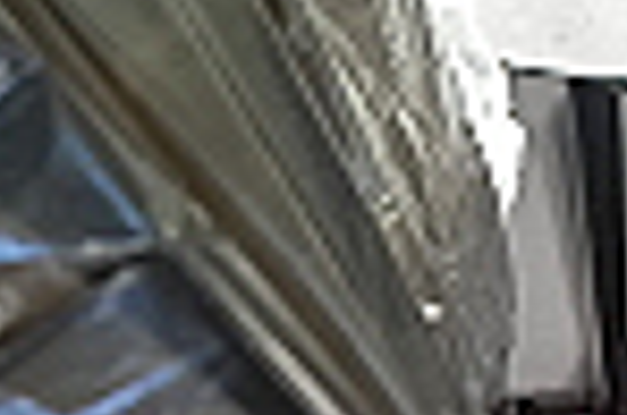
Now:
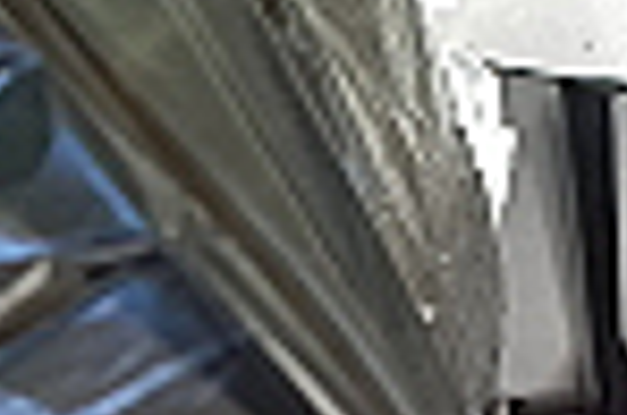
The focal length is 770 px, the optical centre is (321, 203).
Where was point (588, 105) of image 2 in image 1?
[597, 104]
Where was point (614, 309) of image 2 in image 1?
[623, 308]
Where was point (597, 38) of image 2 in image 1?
[605, 38]
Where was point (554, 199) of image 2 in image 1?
[563, 198]
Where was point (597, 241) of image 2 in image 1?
[606, 240]
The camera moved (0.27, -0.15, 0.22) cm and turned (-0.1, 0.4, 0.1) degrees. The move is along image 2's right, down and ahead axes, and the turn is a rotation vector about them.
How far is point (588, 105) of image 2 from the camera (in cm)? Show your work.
Same point in image 1: (597, 104)
Lens distortion: small
Corrected for the turn = (597, 104) rotated by (0.1, -0.4, -0.1) degrees = (591, 102)
Shift in x = 591 - 588 = 3 px, too small to triangulate
Depth by eye ≈ 56.9 cm
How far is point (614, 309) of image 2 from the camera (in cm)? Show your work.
Same point in image 1: (623, 308)
Lens distortion: small
Corrected for the turn = (623, 308) rotated by (0.1, -0.4, -0.1) degrees = (617, 306)
Shift in x = 617 - 614 = 3 px, too small to triangulate
Depth by eye ≈ 54.0 cm
